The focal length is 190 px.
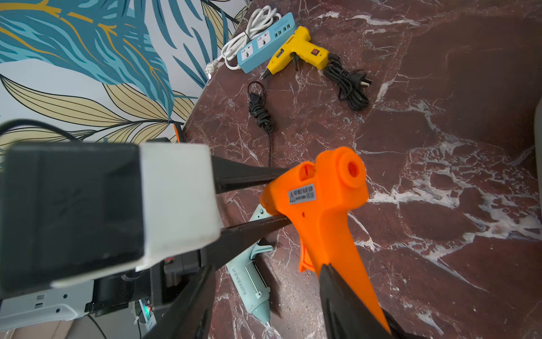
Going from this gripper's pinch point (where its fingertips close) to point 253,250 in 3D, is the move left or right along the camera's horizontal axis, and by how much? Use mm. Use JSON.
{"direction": "left", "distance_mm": 24}

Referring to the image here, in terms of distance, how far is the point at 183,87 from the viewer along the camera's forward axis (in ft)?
2.042

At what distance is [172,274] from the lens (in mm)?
112

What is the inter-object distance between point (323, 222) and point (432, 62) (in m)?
0.339

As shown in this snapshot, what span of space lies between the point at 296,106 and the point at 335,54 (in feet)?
0.391

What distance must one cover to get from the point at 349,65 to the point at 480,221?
0.289 meters

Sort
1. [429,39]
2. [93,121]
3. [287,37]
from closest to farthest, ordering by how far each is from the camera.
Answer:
[429,39] → [287,37] → [93,121]

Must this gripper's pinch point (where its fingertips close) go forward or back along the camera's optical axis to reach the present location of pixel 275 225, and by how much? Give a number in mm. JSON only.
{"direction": "forward", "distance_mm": 45}

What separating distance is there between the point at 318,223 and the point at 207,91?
1.878 ft

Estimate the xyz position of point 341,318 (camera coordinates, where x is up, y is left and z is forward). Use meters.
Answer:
(-0.053, -0.028, 0.071)

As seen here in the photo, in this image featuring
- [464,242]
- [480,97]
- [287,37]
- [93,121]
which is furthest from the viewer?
[93,121]

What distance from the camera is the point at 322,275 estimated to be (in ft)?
0.304

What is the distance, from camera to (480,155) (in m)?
0.238

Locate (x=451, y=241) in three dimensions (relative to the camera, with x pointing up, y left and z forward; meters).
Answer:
(-0.086, -0.228, 0.233)

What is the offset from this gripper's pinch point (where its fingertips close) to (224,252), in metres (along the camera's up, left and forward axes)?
(0.000, 0.027, 0.026)

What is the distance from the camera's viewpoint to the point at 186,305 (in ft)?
0.224

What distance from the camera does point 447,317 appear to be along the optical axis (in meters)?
0.220

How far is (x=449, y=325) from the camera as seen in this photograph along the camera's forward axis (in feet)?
0.715

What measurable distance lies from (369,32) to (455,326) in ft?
1.392

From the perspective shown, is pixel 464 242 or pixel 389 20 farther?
pixel 389 20

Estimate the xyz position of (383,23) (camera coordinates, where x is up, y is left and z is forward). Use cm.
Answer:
(24.1, -21.2, 34.4)

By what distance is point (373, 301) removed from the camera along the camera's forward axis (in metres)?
0.095

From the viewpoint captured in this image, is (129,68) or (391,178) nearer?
(391,178)

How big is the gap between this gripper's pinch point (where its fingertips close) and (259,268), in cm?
28.8

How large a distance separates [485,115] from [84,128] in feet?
2.626

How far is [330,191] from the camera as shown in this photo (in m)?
0.094

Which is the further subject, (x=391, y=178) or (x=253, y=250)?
(x=253, y=250)
